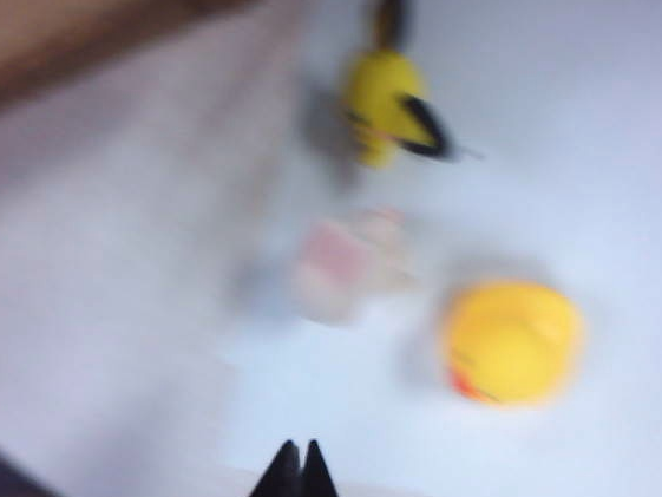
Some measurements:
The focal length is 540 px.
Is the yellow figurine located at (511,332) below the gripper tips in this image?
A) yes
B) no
B
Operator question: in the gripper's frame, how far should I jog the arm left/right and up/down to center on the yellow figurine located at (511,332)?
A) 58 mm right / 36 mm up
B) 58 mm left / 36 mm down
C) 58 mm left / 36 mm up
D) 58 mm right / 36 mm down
D
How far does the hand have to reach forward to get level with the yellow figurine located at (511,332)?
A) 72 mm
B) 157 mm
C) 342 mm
A
